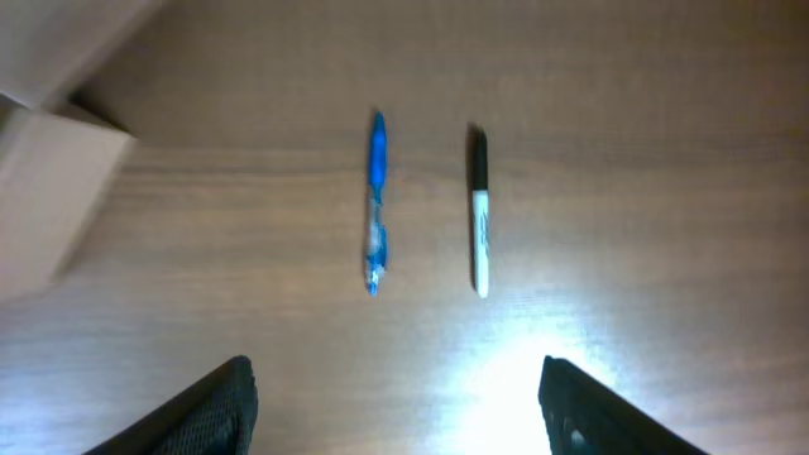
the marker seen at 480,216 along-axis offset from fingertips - 236 millimeters.
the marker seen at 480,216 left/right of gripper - Right.
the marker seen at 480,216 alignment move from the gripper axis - Right 63 millimeters / down 61 millimeters.
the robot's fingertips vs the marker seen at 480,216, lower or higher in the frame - Lower.
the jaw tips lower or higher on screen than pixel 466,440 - Higher.
